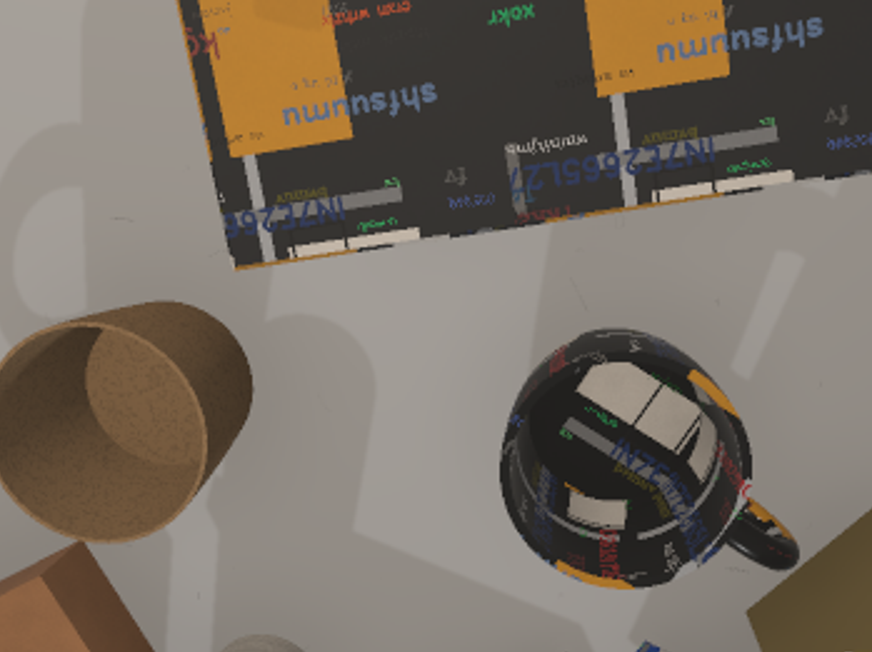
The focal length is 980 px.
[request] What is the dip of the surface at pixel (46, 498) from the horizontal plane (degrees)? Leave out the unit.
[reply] 87
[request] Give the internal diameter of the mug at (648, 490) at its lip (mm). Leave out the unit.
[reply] 69
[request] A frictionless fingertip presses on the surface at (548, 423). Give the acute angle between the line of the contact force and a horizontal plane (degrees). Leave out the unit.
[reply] 90
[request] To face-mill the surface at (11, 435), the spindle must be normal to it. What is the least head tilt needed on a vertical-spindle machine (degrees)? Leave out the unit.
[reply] 87
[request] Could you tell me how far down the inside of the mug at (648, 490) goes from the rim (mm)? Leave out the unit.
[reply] 55
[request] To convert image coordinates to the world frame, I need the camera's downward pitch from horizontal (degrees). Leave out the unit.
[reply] 77
